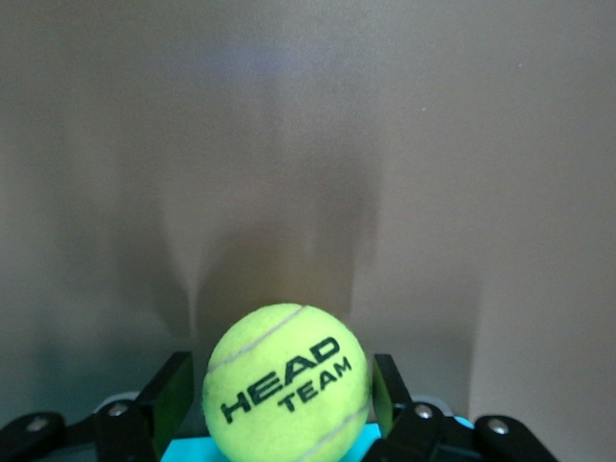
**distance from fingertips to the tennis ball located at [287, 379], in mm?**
Distance is 36 mm.

